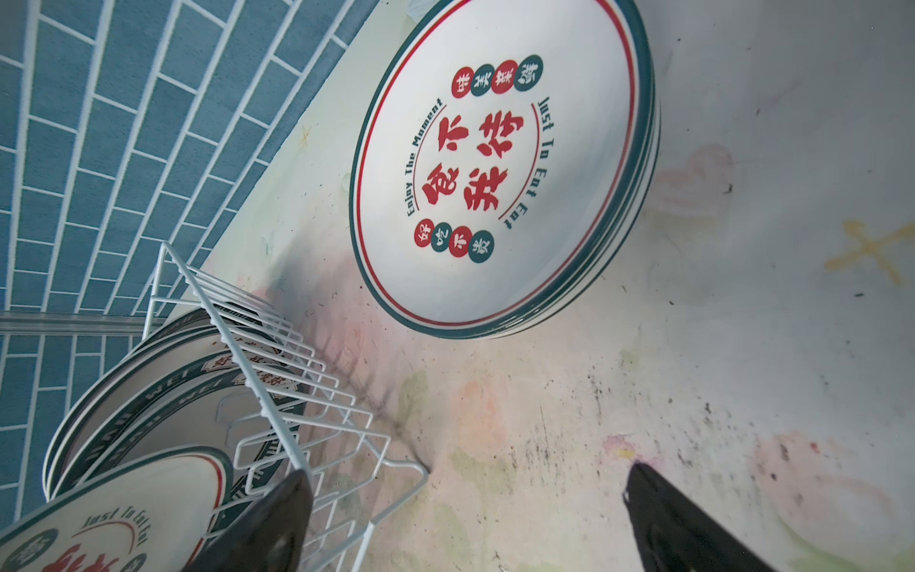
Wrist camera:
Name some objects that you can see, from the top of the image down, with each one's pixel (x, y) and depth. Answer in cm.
white plate: [502, 138]; 18.4 cm
white plate: [174, 336]; 26.3 cm
white plate: [150, 380]; 23.9 cm

